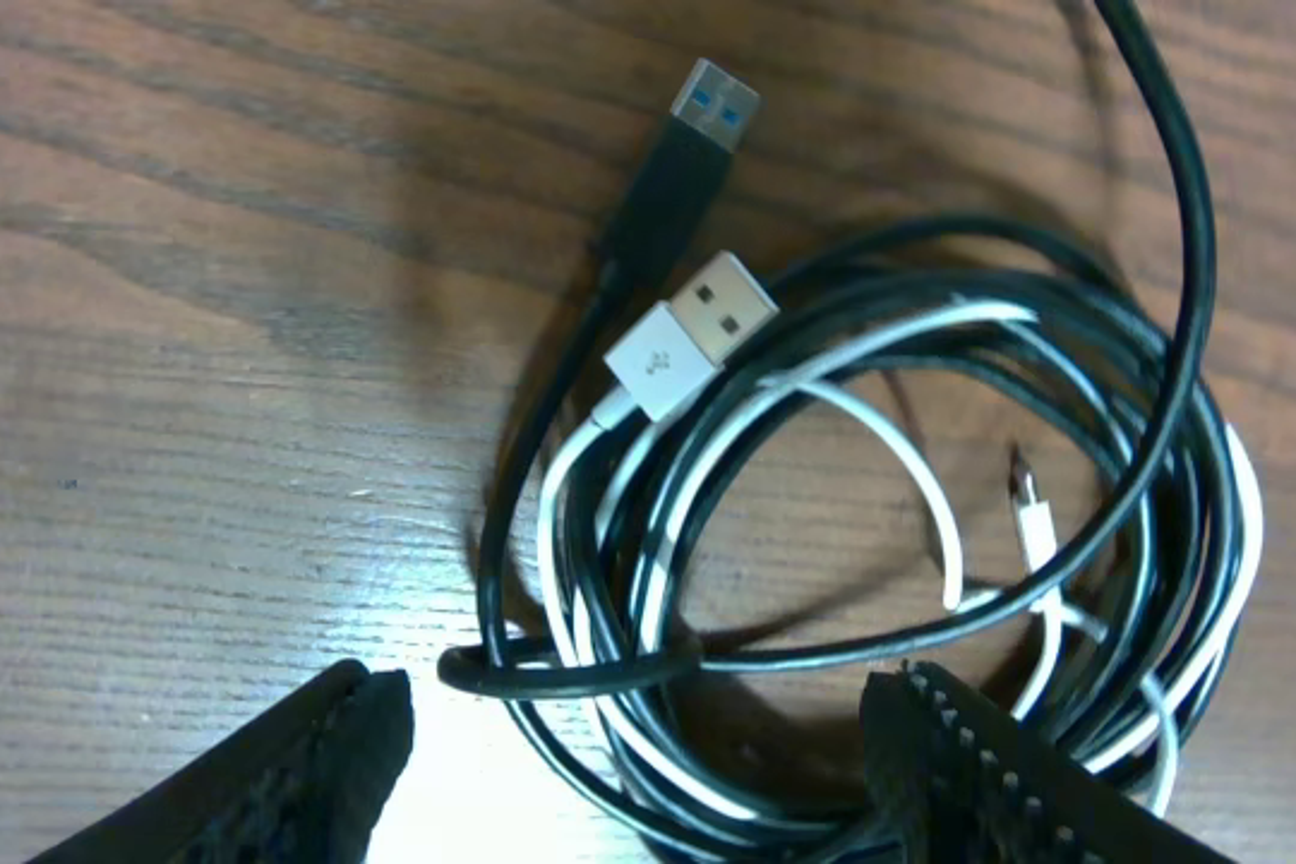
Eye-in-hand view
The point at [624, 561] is 1.9 cm above the table.
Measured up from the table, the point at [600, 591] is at 2.3 cm.
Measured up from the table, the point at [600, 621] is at 2.4 cm.
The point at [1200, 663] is 2.4 cm above the table.
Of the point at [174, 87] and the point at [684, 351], the point at [684, 351] is higher.
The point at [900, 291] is 2.6 cm above the table.
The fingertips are 6.2 cm off the table.
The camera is 14.8 cm above the table.
